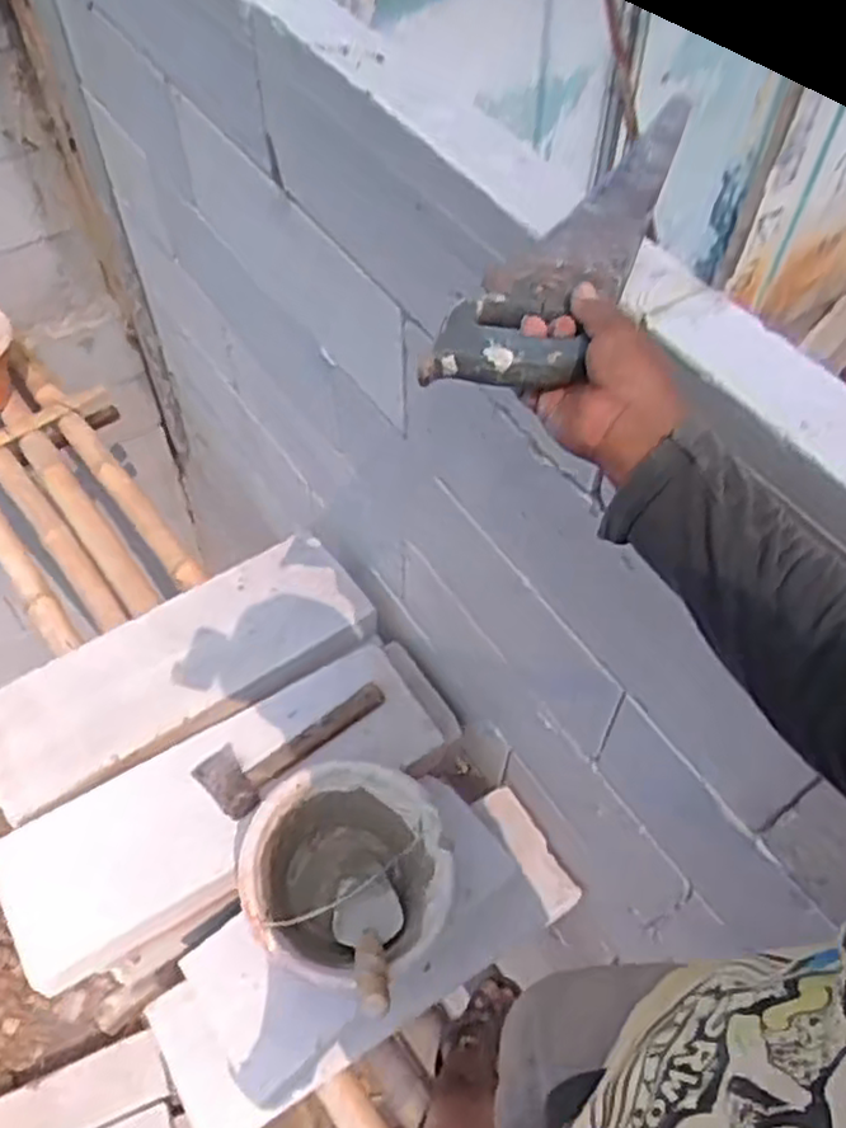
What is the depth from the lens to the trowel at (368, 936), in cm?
102.0
